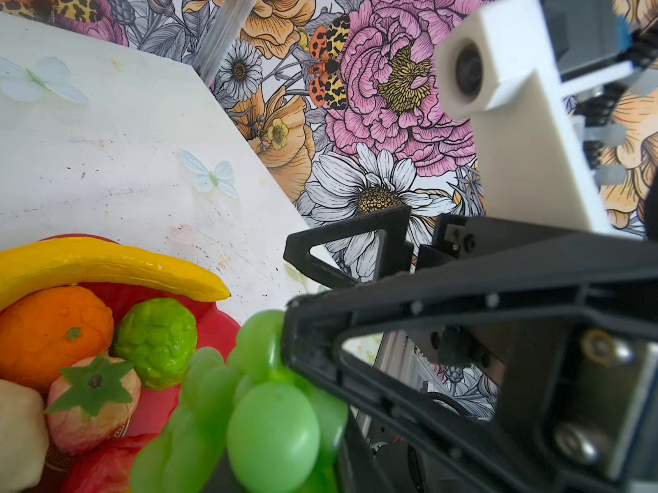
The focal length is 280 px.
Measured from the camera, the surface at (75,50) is 37 cm away.
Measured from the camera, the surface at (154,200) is 34 cm away.
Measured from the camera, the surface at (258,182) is 55 cm away.
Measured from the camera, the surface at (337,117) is 58 cm away.
